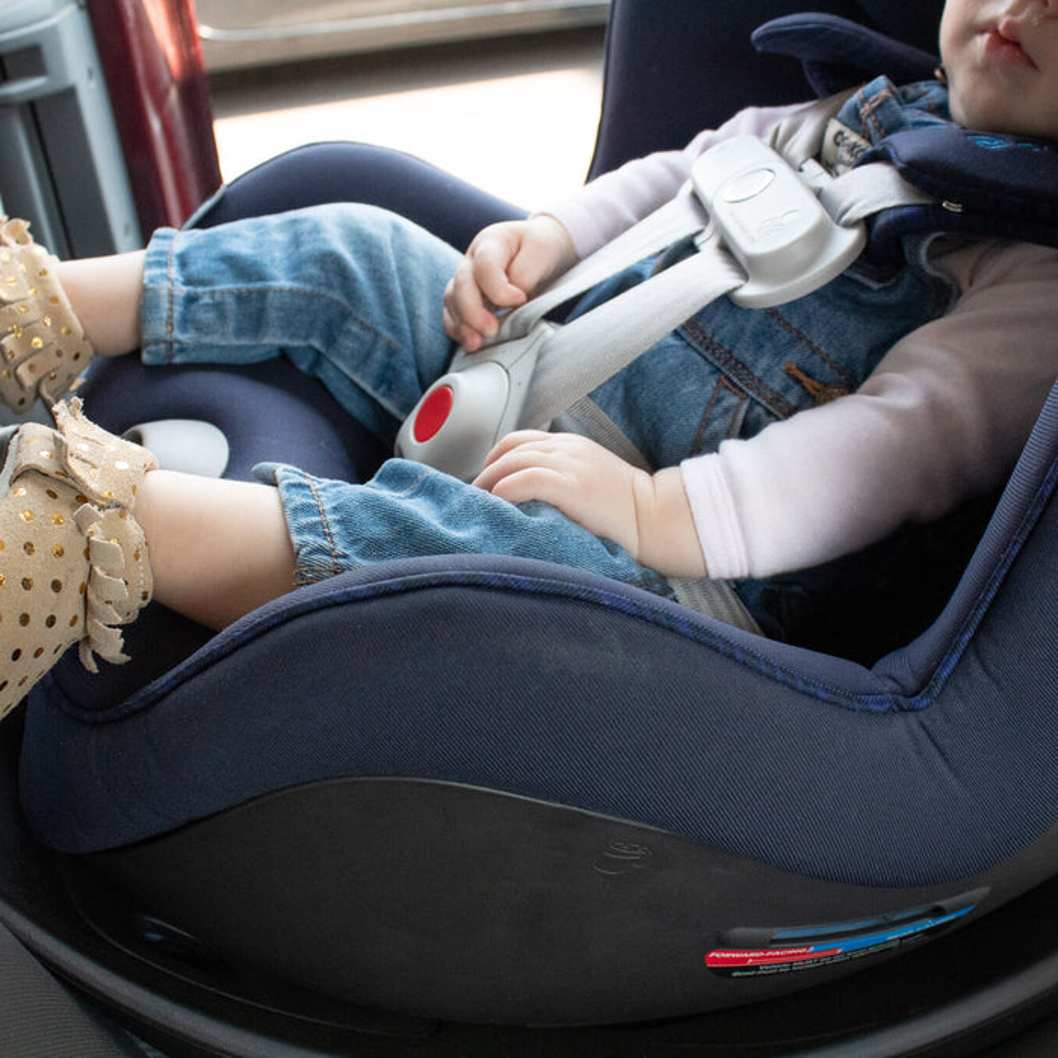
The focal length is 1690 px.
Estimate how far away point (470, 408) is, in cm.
88.7
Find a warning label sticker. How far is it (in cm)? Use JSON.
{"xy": [824, 949], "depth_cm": 77.5}
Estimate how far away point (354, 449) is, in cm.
97.3
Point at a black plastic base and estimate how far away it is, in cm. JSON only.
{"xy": [493, 909], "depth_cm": 74.3}
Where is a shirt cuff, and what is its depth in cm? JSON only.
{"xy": [715, 517], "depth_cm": 79.8}
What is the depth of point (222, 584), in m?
0.776
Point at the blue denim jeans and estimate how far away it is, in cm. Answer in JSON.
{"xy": [402, 349], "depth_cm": 96.1}
